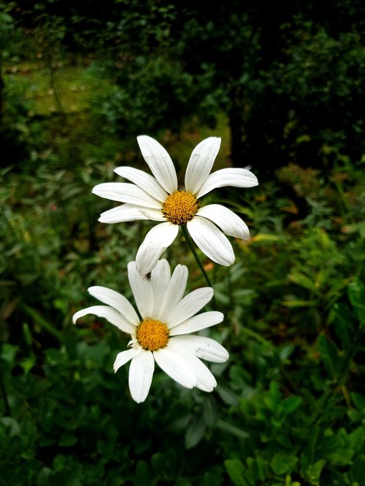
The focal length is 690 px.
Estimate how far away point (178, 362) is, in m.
0.282
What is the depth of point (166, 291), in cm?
30.7
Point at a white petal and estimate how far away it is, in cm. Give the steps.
Pixel: (126, 194)
Edges: (93, 187), (161, 203)
Apparent span = sqrt((161 - 93)^2 + (203 - 187)^2) = 70 px
Actual span: about 2.9 cm
Distance = focal length * actual span / apparent span = 690 * 2.9 / 70 = 28.6 cm
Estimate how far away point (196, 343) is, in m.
0.291
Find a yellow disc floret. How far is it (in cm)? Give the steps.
Pixel: (180, 207)
Edges: (165, 215), (196, 199)
Apparent span = sqrt((196 - 165)^2 + (215 - 199)^2) = 35 px
Actual span: about 1.5 cm
Distance = focal length * actual span / apparent span = 690 * 1.5 / 35 = 29.6 cm
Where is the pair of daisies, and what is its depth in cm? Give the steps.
Pixel: (156, 275)
Edges: (143, 400), (198, 144)
Apparent span = sqrt((198 - 143)^2 + (400 - 144)^2) = 262 px
Actual span: about 11.1 cm
Distance = focal length * actual span / apparent span = 690 * 11.1 / 262 = 29.2 cm
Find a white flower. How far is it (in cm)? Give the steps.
Pixel: (177, 202)
Edges: (94, 188), (246, 226)
Apparent span = sqrt((246 - 94)^2 + (226 - 188)^2) = 157 px
Actual span: about 6.5 cm
Distance = focal length * actual span / apparent span = 690 * 6.5 / 157 = 28.6 cm
